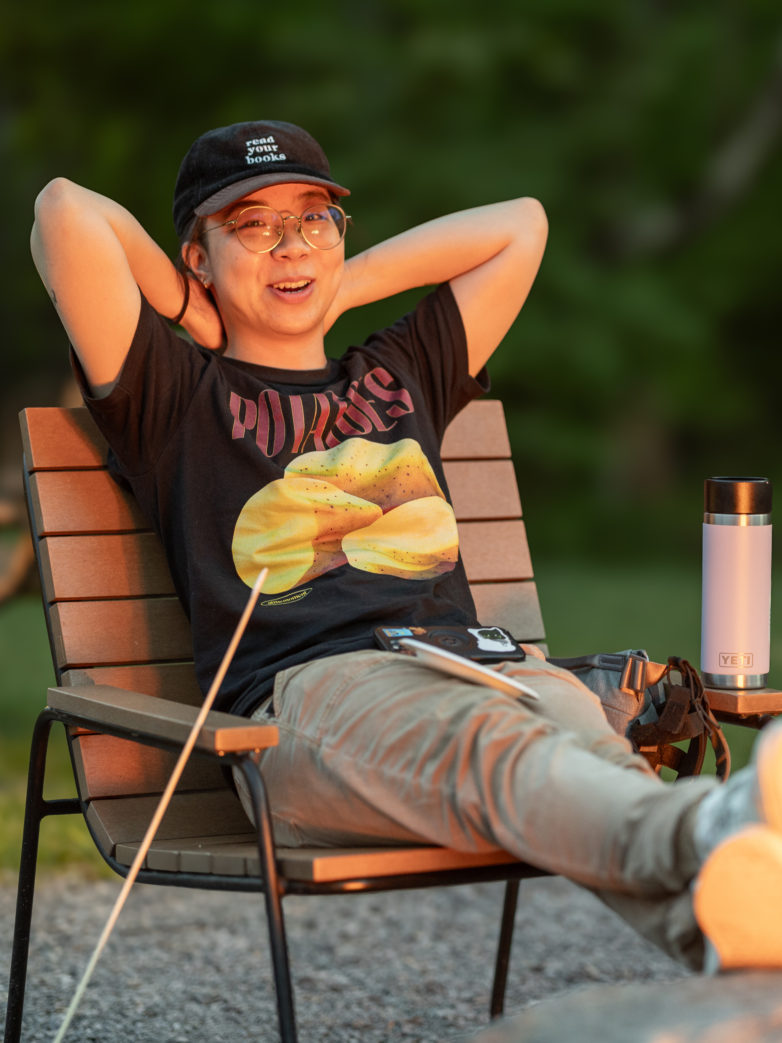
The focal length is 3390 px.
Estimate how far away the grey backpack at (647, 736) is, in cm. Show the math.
Opposite edges: (550, 658), (727, 777)
Real size ≈ 32.4 cm
Size in pixels = √((727 − 550)² + (777 − 658)²) = 213 px
Depth = focal length × real size / size in pixels = 3390 × 32.4 / 213 = 515.7 cm
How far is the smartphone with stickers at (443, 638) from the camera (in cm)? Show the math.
Opposite edges: (379, 646), (521, 647)
Real size ≈ 20.4 cm
Size in pixels = √((521 − 379)² + (647 − 646)²) = 142 px
Depth = focal length × real size / size in pixels = 3390 × 20.4 / 142 = 487.0 cm
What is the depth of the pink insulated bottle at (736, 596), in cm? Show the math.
Opposite edges: (737, 477), (734, 688)
Real size ≈ 32.5 cm
Size in pixels = √((737 − 734)² + (688 − 477)²) = 211 px
Depth = focal length × real size / size in pixels = 3390 × 32.5 / 211 = 522.2 cm
